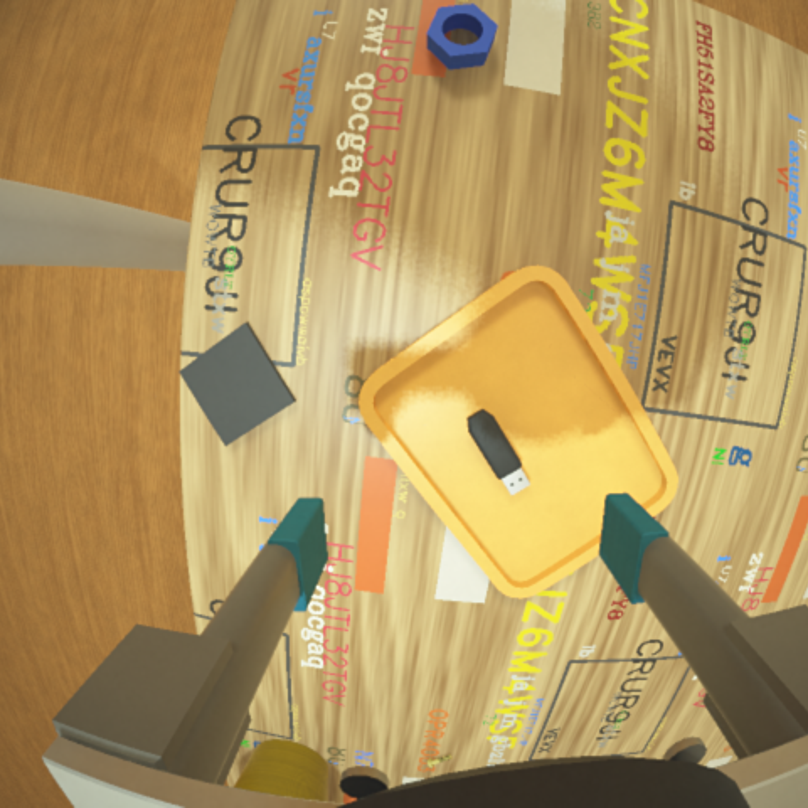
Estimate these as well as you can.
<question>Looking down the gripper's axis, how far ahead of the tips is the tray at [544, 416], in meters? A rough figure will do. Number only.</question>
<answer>0.11</answer>
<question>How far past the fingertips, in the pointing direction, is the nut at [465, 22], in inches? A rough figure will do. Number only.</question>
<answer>4</answer>
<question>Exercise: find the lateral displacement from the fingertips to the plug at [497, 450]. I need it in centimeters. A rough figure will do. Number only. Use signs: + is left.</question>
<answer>-2</answer>
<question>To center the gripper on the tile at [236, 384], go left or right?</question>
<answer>left</answer>
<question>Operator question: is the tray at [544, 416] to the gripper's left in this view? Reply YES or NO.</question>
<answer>NO</answer>
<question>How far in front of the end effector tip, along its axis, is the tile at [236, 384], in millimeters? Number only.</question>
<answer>106</answer>
